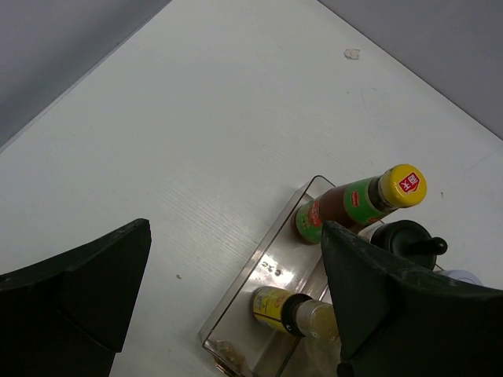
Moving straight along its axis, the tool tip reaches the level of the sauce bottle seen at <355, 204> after 8 cm.
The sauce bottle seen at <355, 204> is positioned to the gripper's right.
